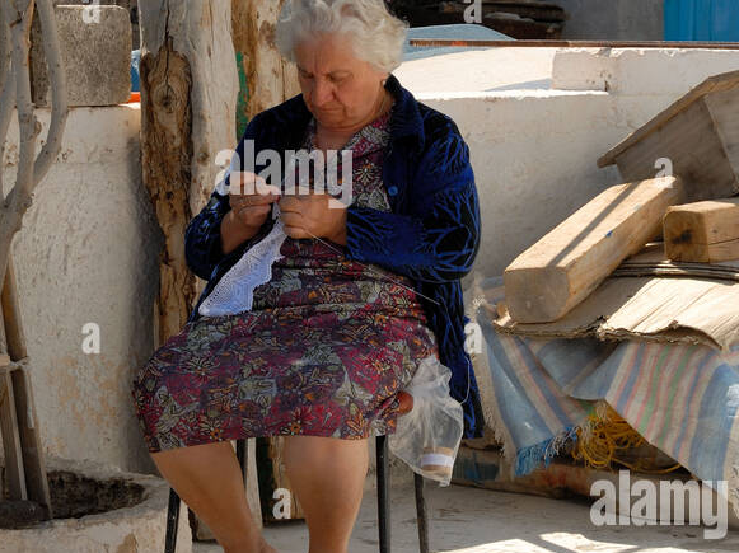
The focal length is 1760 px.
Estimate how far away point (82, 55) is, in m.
4.715
